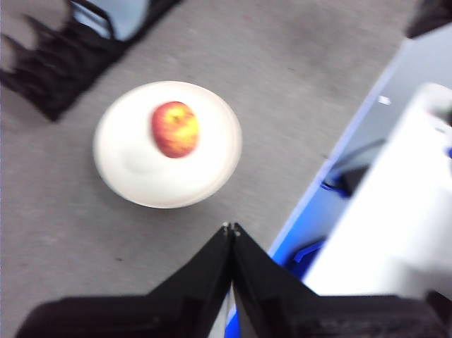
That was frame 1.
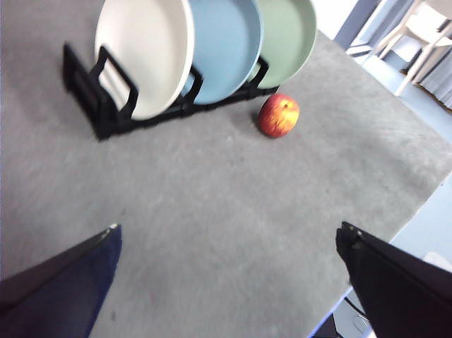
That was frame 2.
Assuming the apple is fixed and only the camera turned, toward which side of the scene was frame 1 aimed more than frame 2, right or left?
Right.
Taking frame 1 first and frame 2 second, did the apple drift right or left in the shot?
Right.
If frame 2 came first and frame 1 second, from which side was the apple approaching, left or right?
Right.
